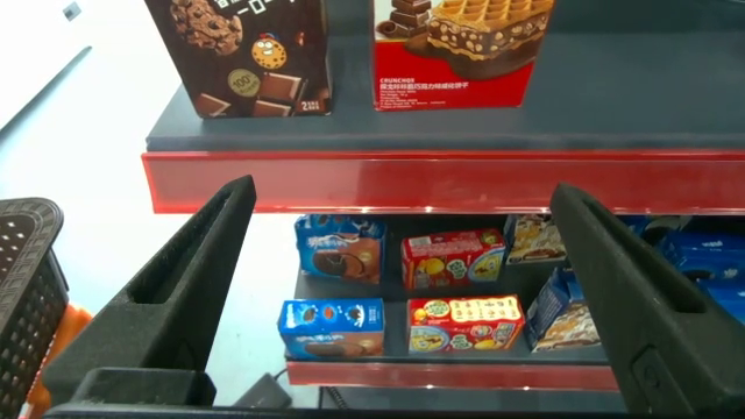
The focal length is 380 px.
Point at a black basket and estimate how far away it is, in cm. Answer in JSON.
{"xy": [23, 290], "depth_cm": 23.9}
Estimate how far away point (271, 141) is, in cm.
23.1
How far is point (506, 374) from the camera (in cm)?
52.1
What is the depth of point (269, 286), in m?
1.29
